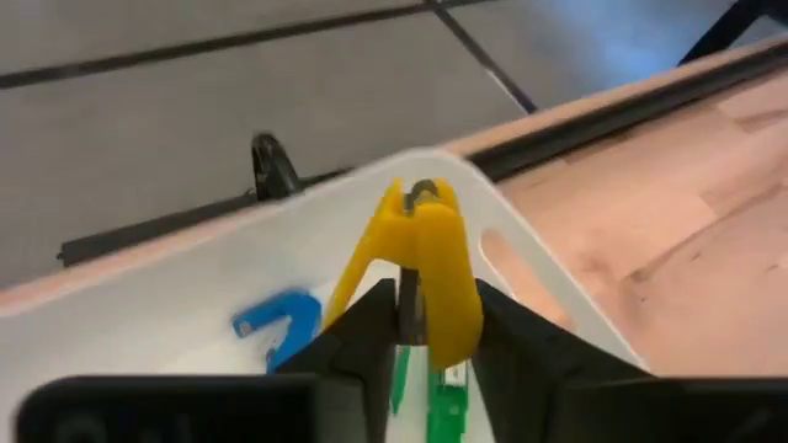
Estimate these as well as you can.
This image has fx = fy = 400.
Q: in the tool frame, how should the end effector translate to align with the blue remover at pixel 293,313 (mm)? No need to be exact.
left by 59; down by 49
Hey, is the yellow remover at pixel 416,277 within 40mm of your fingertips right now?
yes
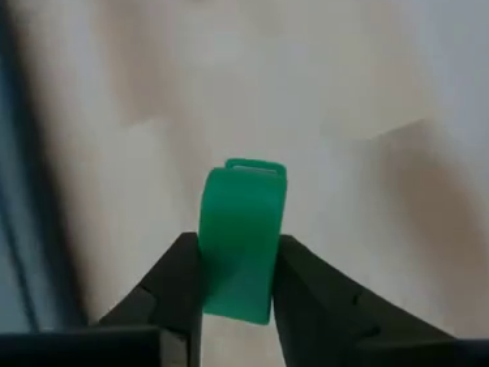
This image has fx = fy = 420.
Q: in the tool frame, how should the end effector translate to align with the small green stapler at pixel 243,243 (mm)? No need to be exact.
left by 2; up by 11
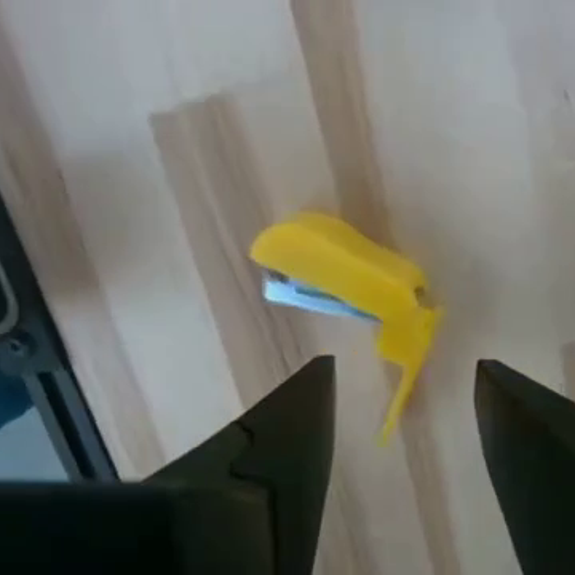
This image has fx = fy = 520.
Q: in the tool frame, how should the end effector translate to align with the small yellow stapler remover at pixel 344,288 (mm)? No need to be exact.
left by 14; up by 16
